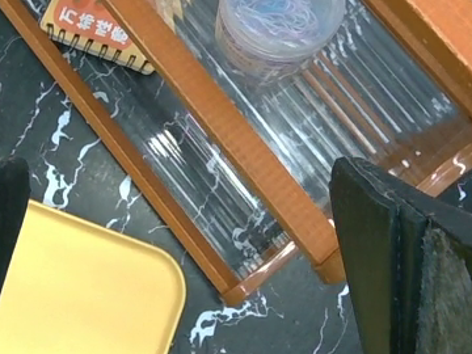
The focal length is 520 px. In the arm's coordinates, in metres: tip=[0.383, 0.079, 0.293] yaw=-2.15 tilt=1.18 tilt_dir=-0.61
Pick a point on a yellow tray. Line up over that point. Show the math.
Yellow tray: pixel (91, 302)
Spot straight below the gripper: (162, 231)
Gap right in the image ≈ -0.053 m
Gap up in the image ≈ -0.053 m
Image right, in the arm's axes = (cos(yaw), sin(yaw)) = (cos(-2.15), sin(-2.15)) = (-0.547, -0.837)
Image up, in the arm's axes = (-sin(yaw), cos(yaw)) = (0.837, -0.547)
Move = gap right × image right + gap up × image up = -0.053 × (-0.547, -0.837) + (-0.053) × (0.837, -0.547) = (-0.015, 0.073) m
Target = tip + move = (0.383, 0.079) + (-0.015, 0.073) = (0.368, 0.152) m
Distance to move = √((-0.015)² + 0.073²) = 0.075 m
Lined up before moving (within 0.02 m)? 0.075 ≥ 0.02, so no
